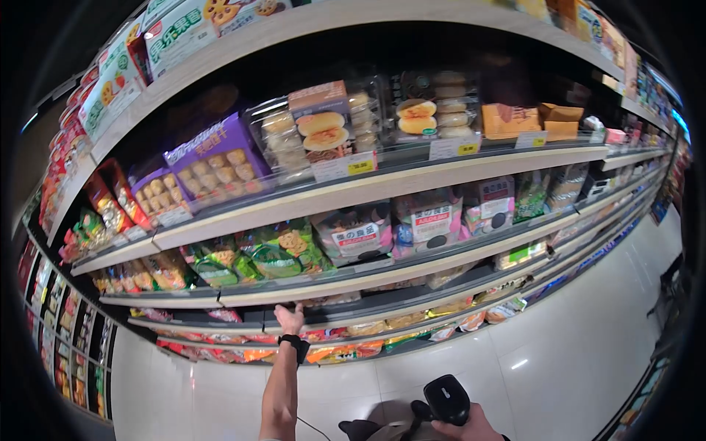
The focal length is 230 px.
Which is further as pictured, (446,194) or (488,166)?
(446,194)

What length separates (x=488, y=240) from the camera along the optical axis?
0.522 m

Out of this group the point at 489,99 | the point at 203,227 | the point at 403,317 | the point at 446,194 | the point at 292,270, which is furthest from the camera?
the point at 403,317

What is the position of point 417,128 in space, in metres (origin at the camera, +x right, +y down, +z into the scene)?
(0.097, -0.144, 0.328)

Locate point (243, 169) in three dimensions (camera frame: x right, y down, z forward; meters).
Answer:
(-0.172, -0.075, 0.308)

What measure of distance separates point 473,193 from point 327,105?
1.248ft

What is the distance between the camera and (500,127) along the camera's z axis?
320 millimetres

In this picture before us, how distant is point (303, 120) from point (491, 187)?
42.1 centimetres

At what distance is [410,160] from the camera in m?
0.338

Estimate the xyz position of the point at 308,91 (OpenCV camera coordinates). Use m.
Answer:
(-0.059, -0.157, 0.244)

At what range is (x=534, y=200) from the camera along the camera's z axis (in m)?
0.492

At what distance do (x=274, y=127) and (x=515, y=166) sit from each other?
1.327 feet

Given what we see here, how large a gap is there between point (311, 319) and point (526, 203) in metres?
1.003

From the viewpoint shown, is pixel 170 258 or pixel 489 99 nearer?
pixel 489 99

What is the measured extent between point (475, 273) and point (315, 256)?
61.8 centimetres

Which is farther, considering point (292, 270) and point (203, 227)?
point (292, 270)

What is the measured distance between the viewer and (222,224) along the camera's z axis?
345mm

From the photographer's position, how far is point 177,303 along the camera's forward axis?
591mm

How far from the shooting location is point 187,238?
1.187 feet

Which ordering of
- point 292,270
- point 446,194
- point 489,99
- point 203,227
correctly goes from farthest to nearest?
1. point 292,270
2. point 446,194
3. point 203,227
4. point 489,99

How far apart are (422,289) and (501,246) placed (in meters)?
0.336

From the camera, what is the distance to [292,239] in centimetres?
41.9

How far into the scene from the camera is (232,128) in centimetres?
25.5
